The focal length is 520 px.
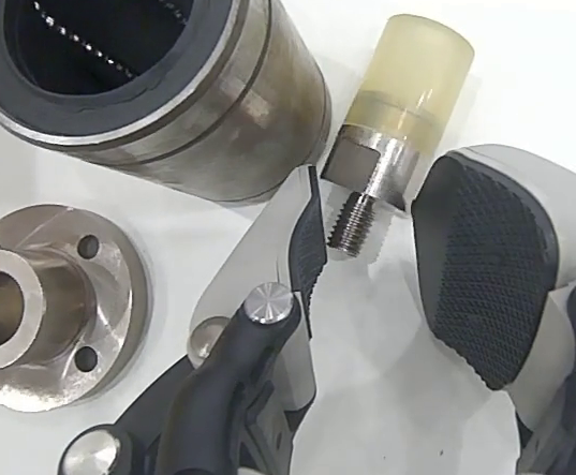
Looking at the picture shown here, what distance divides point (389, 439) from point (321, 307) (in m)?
0.037

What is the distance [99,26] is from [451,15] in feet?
0.306

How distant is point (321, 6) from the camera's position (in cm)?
15.3

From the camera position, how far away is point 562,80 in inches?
5.17

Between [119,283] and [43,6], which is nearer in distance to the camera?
[43,6]

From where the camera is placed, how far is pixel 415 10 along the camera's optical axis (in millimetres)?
144

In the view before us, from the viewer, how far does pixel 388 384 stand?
0.475ft

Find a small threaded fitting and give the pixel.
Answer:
(400, 109)

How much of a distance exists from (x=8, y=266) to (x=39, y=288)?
1.0cm

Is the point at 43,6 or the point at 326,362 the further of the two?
the point at 326,362

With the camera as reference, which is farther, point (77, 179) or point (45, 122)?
point (77, 179)

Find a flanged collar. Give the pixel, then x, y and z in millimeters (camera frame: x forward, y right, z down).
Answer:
[39, 320], at (141, -57, 19)

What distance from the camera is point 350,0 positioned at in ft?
0.492

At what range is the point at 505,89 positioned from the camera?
13.6 centimetres

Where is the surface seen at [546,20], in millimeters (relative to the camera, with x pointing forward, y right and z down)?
(133, 74, -60)

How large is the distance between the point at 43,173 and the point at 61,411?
68 mm

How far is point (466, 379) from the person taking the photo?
5.48 inches

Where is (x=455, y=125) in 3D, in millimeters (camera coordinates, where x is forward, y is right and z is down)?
(141, 47, -29)

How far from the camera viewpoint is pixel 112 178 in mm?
170

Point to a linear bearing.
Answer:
(249, 91)
